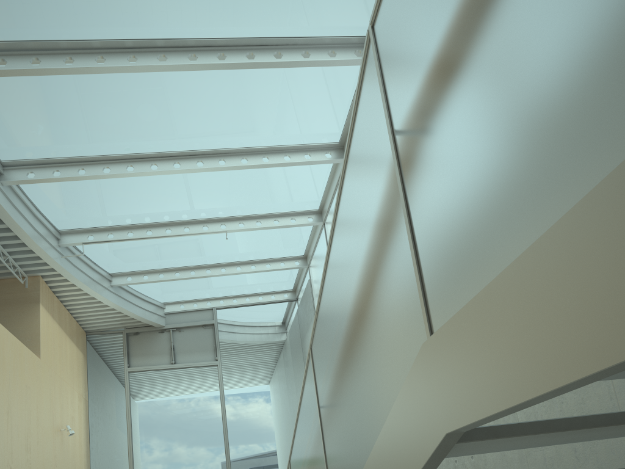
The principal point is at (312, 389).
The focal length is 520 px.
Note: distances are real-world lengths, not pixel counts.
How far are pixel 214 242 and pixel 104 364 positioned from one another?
3872mm

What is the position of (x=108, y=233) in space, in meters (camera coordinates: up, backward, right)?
(2.51, -8.33, -3.27)

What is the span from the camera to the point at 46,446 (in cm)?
802

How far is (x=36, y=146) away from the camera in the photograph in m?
6.31

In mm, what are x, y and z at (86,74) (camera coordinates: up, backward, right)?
(3304, -5443, -2367)

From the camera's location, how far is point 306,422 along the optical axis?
3.27 m

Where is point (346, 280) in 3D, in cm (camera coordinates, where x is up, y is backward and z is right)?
(44, -207, 14)

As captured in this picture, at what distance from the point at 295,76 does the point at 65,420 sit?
6675mm

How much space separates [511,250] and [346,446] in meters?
1.47

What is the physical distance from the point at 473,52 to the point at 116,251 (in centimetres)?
906

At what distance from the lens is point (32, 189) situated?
7038 millimetres

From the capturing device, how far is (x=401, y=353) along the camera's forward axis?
1.54 m

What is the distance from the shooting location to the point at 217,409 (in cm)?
1134

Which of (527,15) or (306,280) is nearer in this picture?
(527,15)

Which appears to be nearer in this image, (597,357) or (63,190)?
(597,357)

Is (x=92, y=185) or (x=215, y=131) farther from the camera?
(x=92, y=185)

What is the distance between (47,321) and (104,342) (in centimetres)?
268

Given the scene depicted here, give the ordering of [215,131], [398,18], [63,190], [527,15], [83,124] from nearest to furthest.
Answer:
[527,15], [398,18], [83,124], [215,131], [63,190]

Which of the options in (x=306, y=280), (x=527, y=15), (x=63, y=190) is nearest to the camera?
(x=527, y=15)

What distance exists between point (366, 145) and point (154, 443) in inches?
397

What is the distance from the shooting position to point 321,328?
2597mm

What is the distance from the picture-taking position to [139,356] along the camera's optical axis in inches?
449

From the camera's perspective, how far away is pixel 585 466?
3053mm
